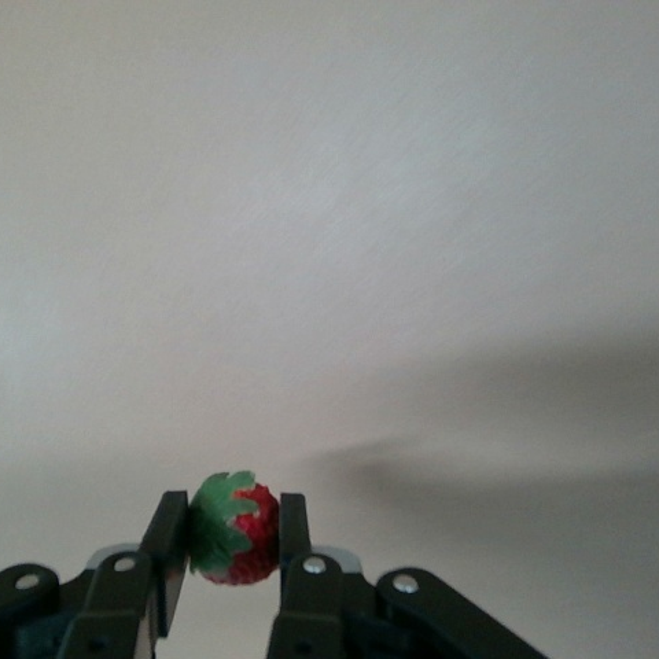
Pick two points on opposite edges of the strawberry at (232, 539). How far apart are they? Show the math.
Real size ≈ 3.0 cm
Edge pixels: (232, 472), (232, 585)
Apparent size = 585 − 472 = 113 px
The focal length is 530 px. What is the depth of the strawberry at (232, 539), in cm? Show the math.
Depth = focal length × real size / apparent size = 530 × 3.0 / 113 = 14.1 cm
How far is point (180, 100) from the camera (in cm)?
24.5
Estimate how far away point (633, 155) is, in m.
0.181
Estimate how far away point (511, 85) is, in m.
0.193
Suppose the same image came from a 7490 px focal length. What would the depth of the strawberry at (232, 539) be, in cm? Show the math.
Depth = focal length × real size / apparent size = 7490 × 3.0 / 113 = 198.8 cm
